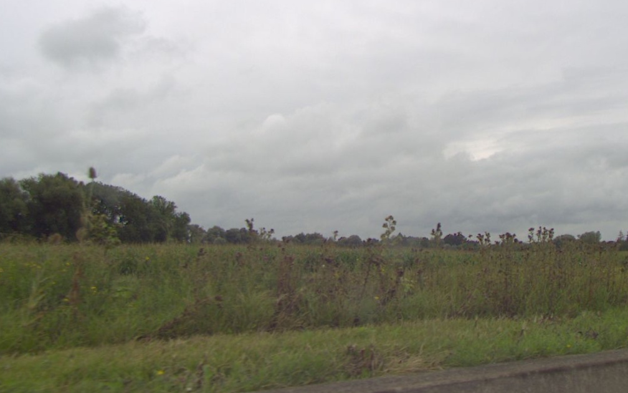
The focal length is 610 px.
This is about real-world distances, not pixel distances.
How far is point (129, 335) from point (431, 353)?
173cm

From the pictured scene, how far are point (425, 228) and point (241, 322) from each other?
2046 millimetres

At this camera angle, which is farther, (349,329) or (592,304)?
(592,304)

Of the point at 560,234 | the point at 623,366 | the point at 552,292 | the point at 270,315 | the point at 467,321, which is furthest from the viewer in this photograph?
the point at 560,234

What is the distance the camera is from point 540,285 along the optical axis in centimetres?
524

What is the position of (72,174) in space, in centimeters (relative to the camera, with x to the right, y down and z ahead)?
(-144, -12, 373)

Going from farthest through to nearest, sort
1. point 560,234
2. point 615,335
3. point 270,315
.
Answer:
point 560,234
point 270,315
point 615,335

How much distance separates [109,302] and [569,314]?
11.0 feet

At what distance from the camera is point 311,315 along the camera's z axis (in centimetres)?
411

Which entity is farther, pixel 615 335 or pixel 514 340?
pixel 615 335

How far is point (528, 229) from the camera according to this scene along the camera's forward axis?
692cm

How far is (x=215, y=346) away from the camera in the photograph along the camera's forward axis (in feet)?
9.88

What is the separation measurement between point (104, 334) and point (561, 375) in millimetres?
2402

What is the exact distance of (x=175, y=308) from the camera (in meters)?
3.75

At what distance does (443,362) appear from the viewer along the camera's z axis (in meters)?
2.72

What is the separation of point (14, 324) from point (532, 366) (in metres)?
2.65

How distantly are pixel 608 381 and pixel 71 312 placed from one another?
2.98 m

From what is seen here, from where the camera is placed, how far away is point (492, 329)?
11.8 ft

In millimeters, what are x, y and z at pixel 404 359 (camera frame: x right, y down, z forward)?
(417, 718, 2768)

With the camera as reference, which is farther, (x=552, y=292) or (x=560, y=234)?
(x=560, y=234)

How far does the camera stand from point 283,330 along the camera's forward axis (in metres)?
3.78

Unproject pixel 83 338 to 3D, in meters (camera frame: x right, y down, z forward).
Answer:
(-1.25, 0.74, 3.35)

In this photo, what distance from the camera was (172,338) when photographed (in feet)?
11.3
